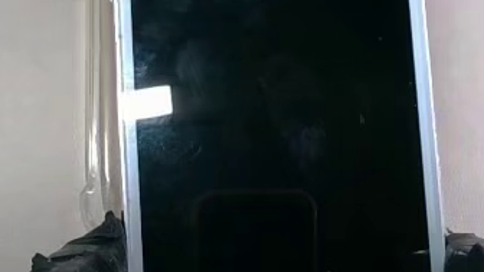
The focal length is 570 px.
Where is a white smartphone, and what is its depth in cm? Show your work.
Position in the image: (280, 156)
Edge pixels: (123, 153), (433, 137)
Span in pixels = √((433 - 123)² + (153 - 137)²) = 310 px
Real span ≈ 5.2 cm
Depth = focal length · real span / span in pixels = 570 · 5.2 / 310 = 9.6 cm
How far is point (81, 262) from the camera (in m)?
0.082
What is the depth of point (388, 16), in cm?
9.7
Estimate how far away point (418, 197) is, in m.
0.095
